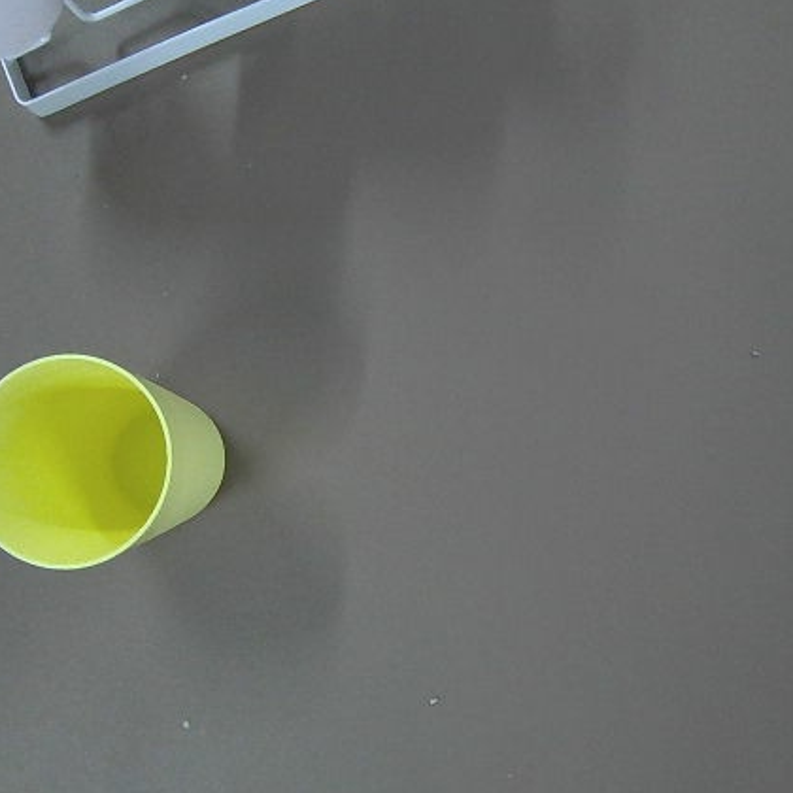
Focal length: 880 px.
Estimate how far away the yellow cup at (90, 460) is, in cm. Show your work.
Actual span: about 8.3 cm
Edge pixels: (38, 566), (133, 375)
Apparent span = sqrt((133 - 38)^2 + (566 - 375)^2) = 213 px
Distance = focal length * actual span / apparent span = 880 * 8.3 / 213 = 34.3 cm
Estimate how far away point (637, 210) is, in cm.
38.8
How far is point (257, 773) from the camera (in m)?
0.377
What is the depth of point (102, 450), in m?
0.377
